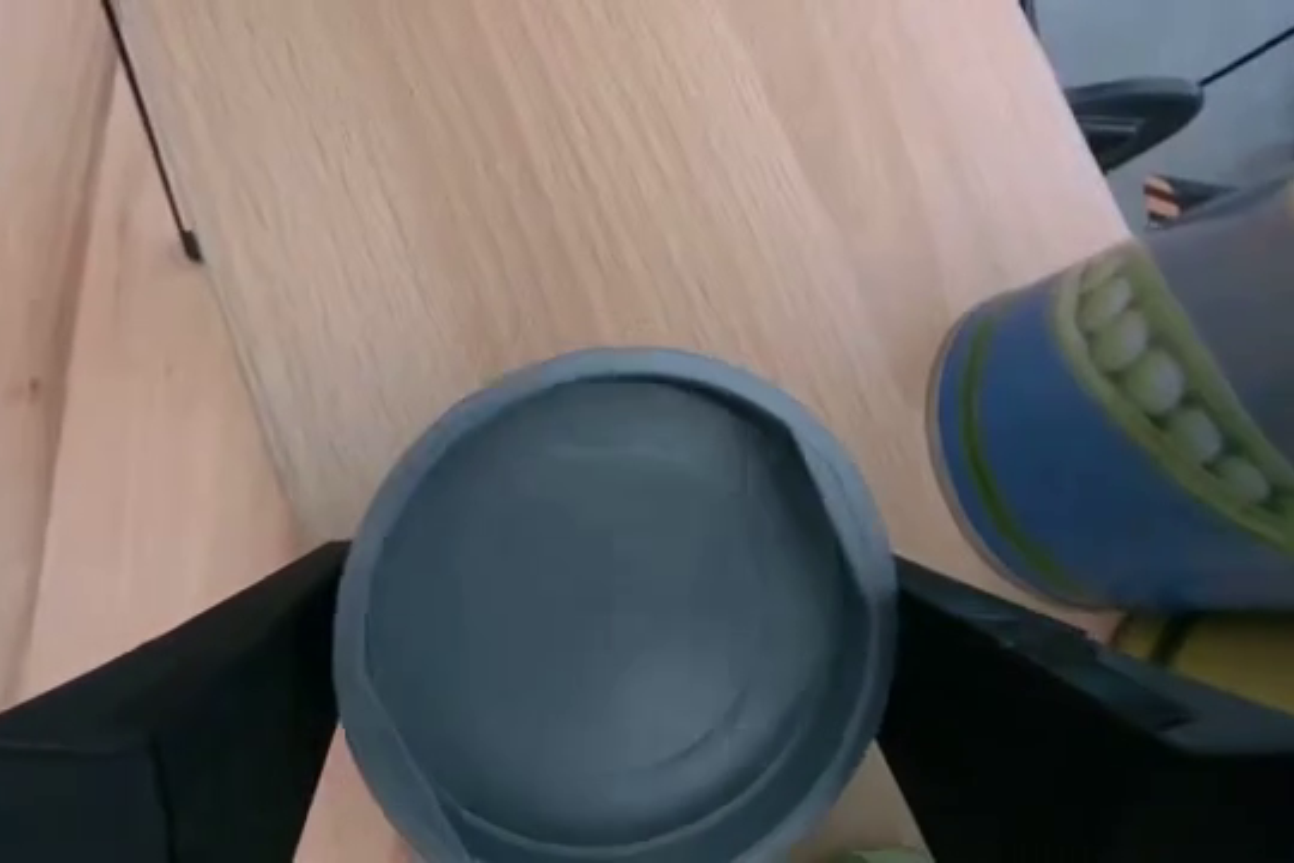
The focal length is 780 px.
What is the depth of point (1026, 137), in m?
0.18
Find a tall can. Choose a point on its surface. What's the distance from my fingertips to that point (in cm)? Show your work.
Where the fingertips would meet: pixel (607, 567), depth ≈ 10.9 cm
Tall can: pixel (1120, 372), depth ≈ 11.9 cm
Forward = object depth - fingertip depth = 11.9 - 10.9 = 1.0 cm
Right of the fingertips ≈ 8.1 cm
Down from the fingertips ≈ -2.8 cm
Total distance = sqrt(forward^2 + right^2 + down^2) = sqrt(1.0^2 + 8.1^2 + (-2.8)^2) = 8.6 cm
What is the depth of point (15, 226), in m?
0.26
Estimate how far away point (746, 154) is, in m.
0.15
